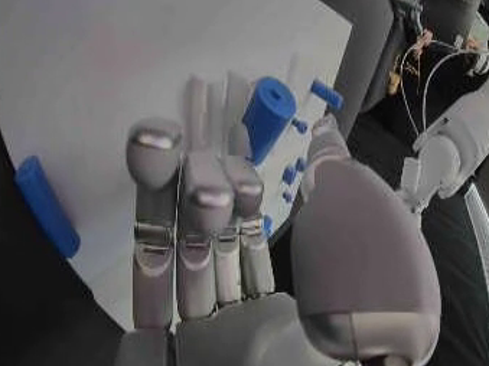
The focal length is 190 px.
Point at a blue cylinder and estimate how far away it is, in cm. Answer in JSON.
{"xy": [271, 105], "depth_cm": 13.7}
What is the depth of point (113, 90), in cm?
7.6
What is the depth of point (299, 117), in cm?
25.7
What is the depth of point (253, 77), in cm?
15.7
